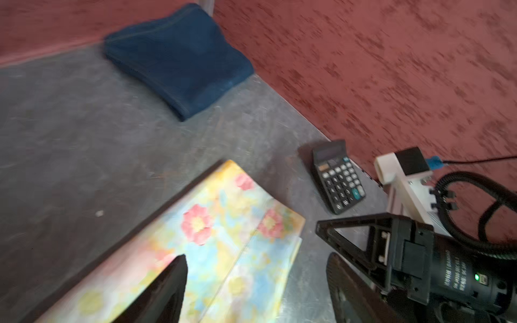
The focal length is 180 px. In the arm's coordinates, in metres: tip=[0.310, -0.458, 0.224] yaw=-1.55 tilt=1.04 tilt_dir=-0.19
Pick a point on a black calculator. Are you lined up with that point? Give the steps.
Black calculator: at (343, 193)
Where the gripper would land if lowered vertically: (207, 272)
Error right in the image ≈ 0.281 m
Error up in the image ≈ 0.141 m
Image right, in the arm's axes = (cos(yaw), sin(yaw)) = (cos(-1.55), sin(-1.55)) = (0.021, -1.000)
Image up, in the arm's axes = (-sin(yaw), cos(yaw)) = (1.000, 0.021)
Move = error right * image right + error up * image up = 0.281 * (0.021, -1.000) + 0.141 * (1.000, 0.021) = (0.147, -0.278) m
New position = tip + move = (0.310, -0.458) + (0.147, -0.278) = (0.457, -0.736) m
Distance to move = sqrt(0.147^2 + (-0.278)^2) = 0.314 m
Lined up (within 0.02 m)? 0.314 >= 0.02, so no
